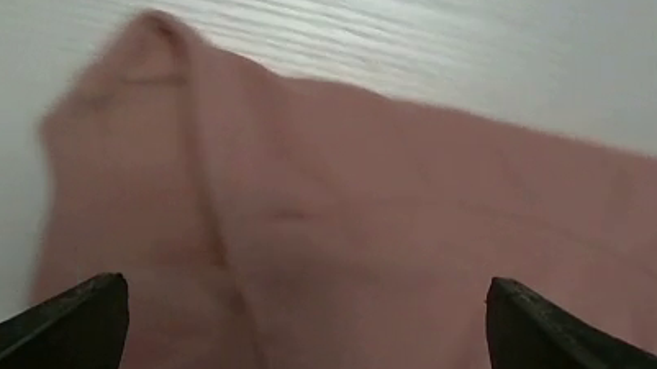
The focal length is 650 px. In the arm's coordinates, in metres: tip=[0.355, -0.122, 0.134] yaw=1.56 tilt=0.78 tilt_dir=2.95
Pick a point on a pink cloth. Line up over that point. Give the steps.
Pink cloth: at (308, 233)
Going straight down, the gripper lands at: (268, 225)
Offset right in the image: about 0.017 m
Offset up in the image: about -0.004 m
Image right, in the arm's axes = (cos(yaw), sin(yaw)) = (cos(1.56), sin(1.56)) = (0.011, 1.000)
Image up, in the arm's axes = (-sin(yaw), cos(yaw)) = (-1.000, 0.011)
Move = offset right * image right + offset up * image up = 0.017 * (0.011, 1.000) + (-0.004) * (-1.000, 0.011) = (0.004, 0.017) m
Target = tip + move = (0.355, -0.122) + (0.004, 0.017) = (0.359, -0.105) m
Length of the move = sqrt(0.004^2 + 0.017^2) = 0.017 m
Already lined up (within 0.02 m)? 0.017 < 0.02, so yes
